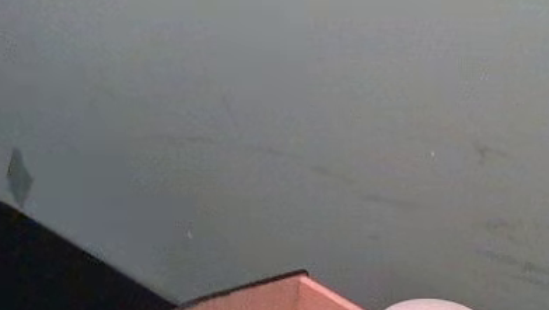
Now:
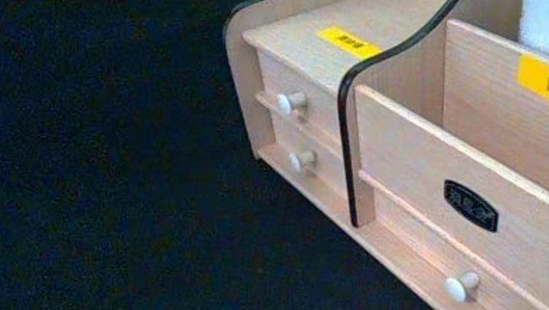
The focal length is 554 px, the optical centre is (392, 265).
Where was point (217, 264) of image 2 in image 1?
out of view
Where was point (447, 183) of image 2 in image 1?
out of view
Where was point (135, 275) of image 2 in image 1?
out of view
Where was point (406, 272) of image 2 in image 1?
out of view
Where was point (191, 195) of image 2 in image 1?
out of view
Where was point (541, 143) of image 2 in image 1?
out of view
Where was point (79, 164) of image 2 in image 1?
out of view
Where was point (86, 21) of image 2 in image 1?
out of view
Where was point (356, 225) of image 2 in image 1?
out of view
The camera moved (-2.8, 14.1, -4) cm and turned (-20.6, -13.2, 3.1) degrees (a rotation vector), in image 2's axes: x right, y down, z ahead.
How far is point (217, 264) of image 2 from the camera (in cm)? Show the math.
Match in image 1: out of view, so can't triangulate
Depth by eye ≈ 30.3 cm
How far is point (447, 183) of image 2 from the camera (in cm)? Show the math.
Match in image 1: out of view, so can't triangulate
Depth by eye ≈ 22.5 cm
